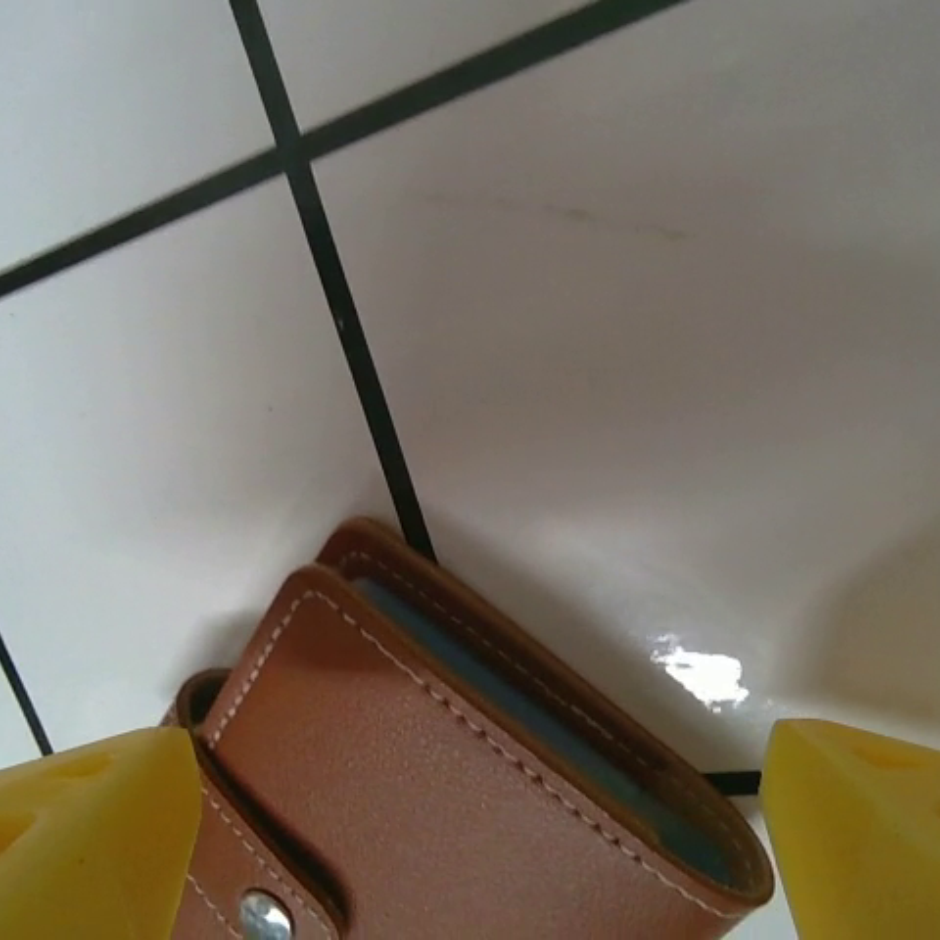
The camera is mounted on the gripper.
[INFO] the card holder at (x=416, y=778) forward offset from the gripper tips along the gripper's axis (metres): 0.007
